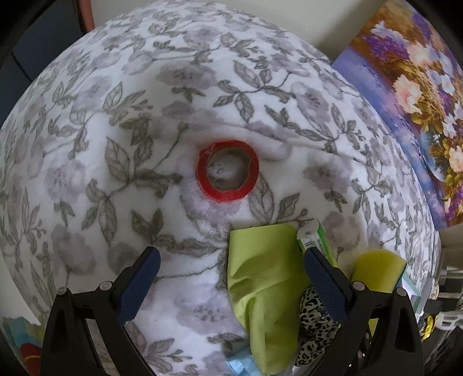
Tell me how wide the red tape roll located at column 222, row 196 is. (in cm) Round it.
5
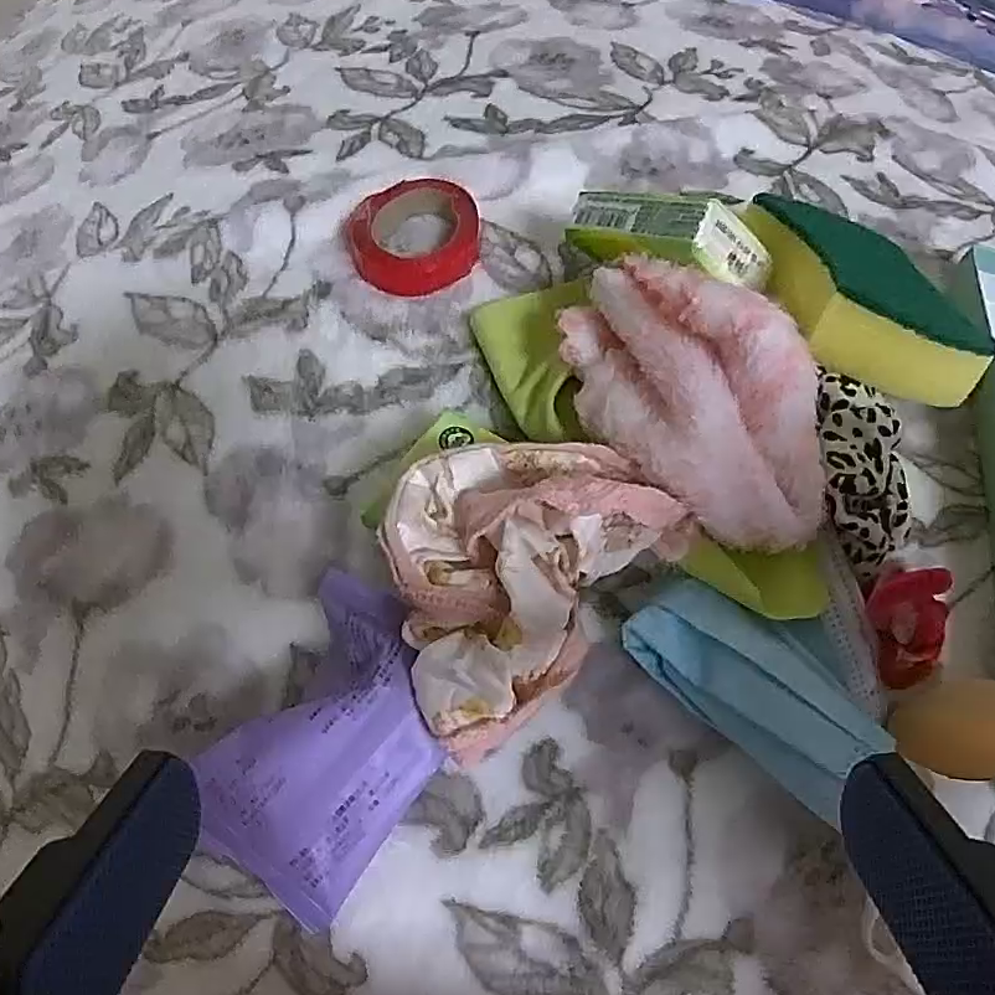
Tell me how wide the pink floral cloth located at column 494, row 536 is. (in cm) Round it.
7
